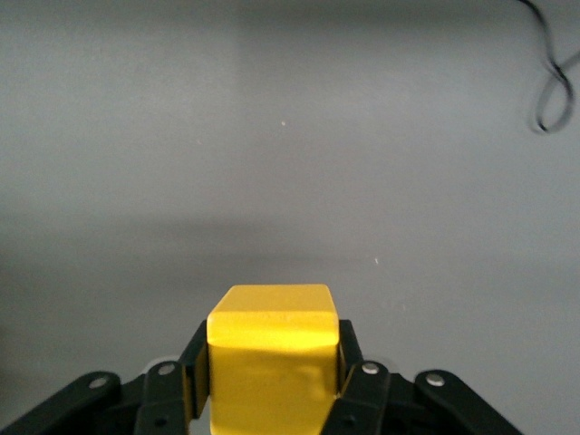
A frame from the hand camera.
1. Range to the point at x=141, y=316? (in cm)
56.2cm
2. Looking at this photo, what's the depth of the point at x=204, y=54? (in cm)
45.9cm
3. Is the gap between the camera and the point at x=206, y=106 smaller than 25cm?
No
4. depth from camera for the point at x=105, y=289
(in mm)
555mm
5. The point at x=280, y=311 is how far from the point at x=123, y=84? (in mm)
459mm
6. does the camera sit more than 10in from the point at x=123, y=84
Yes
